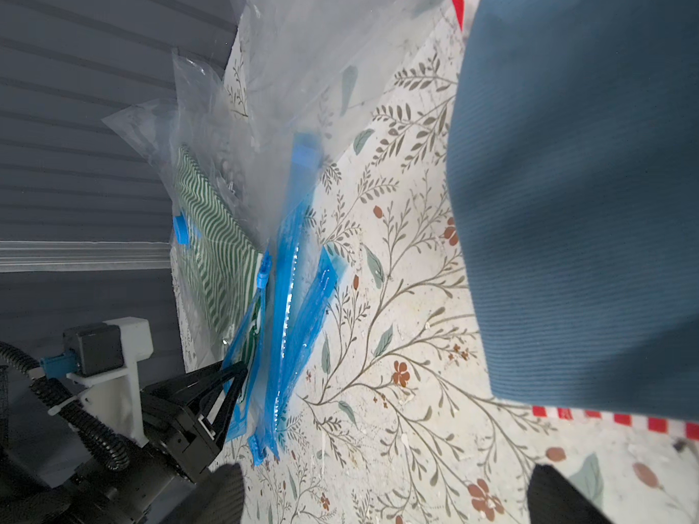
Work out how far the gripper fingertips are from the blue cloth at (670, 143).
approximately 4.5 inches
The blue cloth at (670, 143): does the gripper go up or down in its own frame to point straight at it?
up
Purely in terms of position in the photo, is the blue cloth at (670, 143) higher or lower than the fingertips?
higher
